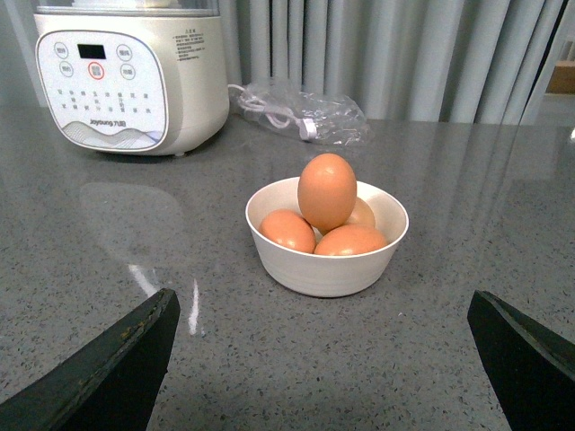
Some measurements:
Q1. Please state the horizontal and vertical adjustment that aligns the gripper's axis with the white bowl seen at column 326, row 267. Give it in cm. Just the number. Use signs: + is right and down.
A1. [1.6, 6.7]

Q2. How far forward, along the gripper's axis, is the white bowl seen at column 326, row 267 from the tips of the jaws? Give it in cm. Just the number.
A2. 10.3

